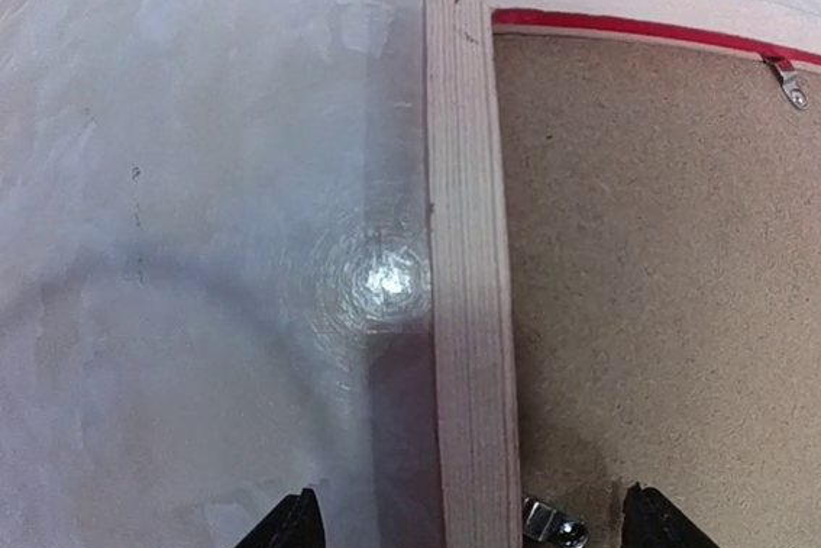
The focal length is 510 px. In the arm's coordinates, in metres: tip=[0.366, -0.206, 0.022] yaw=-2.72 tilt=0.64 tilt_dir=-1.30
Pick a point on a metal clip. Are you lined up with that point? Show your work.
Metal clip: at (548, 525)
Going straight down, the gripper lands at: (470, 519)
Gap right in the image ~ 0.016 m
Gap up in the image ~ -0.003 m
Image right, in the arm's axes = (cos(yaw), sin(yaw)) = (cos(-2.72), sin(-2.72)) = (-0.912, -0.409)
Image up, in the arm's axes = (-sin(yaw), cos(yaw)) = (0.409, -0.912)
Move = gap right * image right + gap up * image up = 0.016 * (-0.912, -0.409) + (-0.003) * (0.409, -0.912) = (-0.016, -0.004) m
Goal = tip + move = (0.366, -0.206) + (-0.016, -0.004) = (0.350, -0.210) m
Distance to move = sqrt((-0.016)**2 + (-0.004)**2) = 0.016 m
Lined up (within 0.02 m)? 0.016 < 0.02, so yes
